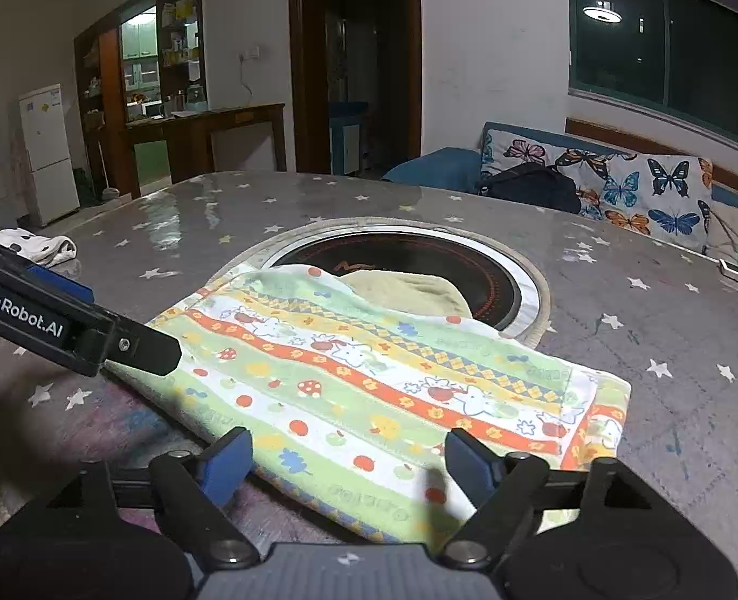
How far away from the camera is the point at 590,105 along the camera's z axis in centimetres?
187.4

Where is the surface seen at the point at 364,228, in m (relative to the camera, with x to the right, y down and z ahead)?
(-0.006, -0.088, 0.490)

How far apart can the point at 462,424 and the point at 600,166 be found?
180.0 centimetres

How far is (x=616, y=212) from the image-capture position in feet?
4.987

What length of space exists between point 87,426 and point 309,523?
157 millimetres

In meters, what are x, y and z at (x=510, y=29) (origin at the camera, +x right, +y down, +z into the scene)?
(0.736, -1.400, 1.622)

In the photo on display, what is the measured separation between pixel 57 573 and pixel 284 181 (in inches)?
28.84

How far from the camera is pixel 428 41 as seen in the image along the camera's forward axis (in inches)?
72.38

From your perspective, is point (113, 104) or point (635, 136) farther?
point (113, 104)

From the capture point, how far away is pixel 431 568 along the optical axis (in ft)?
0.163

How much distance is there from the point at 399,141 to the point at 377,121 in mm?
325

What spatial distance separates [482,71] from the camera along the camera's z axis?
1803mm

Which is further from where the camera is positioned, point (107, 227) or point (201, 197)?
point (201, 197)

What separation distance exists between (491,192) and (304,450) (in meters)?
1.528

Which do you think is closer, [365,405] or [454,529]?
[454,529]

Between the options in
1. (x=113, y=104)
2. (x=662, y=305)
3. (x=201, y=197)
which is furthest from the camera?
(x=113, y=104)

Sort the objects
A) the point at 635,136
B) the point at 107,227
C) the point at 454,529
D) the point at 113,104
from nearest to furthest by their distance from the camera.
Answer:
1. the point at 454,529
2. the point at 107,227
3. the point at 635,136
4. the point at 113,104

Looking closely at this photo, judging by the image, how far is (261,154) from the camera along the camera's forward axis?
103.37 inches

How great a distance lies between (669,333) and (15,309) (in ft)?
1.445

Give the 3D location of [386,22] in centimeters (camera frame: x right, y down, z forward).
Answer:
(21.6, -288.6, 343.1)

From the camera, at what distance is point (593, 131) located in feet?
5.642

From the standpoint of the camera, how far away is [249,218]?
0.529m

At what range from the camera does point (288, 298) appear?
0.294 m
